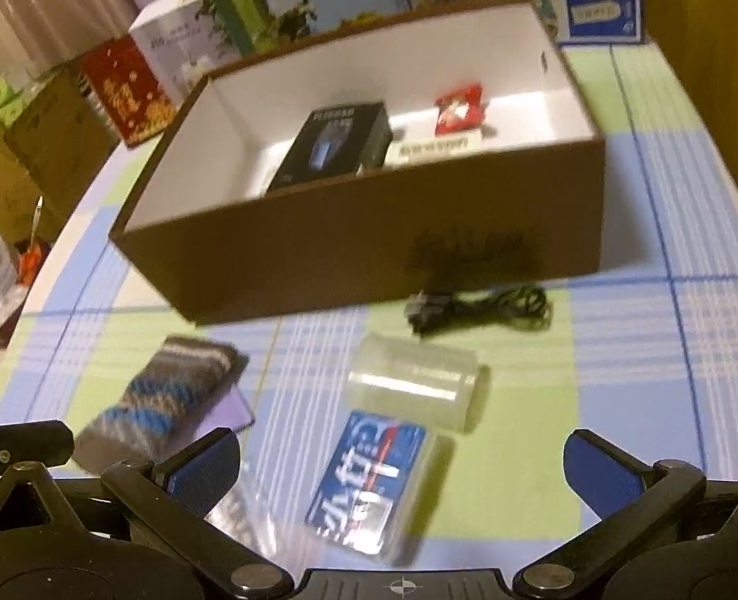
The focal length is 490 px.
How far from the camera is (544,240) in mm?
305

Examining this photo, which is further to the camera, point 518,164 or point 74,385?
point 74,385

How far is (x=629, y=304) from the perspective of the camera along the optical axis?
0.306 metres

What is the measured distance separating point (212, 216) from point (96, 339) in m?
0.245

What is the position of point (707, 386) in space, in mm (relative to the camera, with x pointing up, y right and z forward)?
(-52, 209, 255)

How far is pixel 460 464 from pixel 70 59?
6.176 feet

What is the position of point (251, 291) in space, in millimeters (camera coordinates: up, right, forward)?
(7, -88, 369)

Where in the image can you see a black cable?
[477, 309]

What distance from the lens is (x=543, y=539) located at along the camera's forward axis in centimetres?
24.0

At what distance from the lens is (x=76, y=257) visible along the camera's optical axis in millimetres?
555

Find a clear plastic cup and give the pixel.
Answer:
[414, 386]

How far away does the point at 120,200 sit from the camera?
1.949ft

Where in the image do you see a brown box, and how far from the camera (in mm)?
(377, 266), 337 mm

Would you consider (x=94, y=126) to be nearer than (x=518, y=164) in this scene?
No

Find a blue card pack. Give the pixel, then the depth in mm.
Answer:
(367, 486), 260 mm

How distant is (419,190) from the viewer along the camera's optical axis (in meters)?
0.279

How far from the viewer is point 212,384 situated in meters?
0.356

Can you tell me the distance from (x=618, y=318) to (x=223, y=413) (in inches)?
11.16

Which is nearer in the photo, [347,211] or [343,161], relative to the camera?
[347,211]

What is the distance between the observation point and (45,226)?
1.099 m

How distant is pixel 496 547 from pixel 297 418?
0.521 ft

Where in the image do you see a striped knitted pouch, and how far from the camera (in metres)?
(164,406), 0.327 metres
